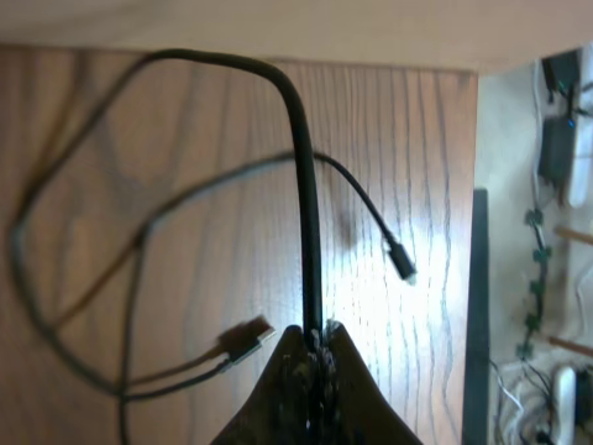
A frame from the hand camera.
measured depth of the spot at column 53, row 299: 230 millimeters.
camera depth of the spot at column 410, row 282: 298 millimeters.
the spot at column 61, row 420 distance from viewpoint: 240 millimeters.
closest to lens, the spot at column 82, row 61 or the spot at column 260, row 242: The spot at column 82, row 61.
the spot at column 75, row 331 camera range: 236 millimeters.
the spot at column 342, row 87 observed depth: 262 millimeters.
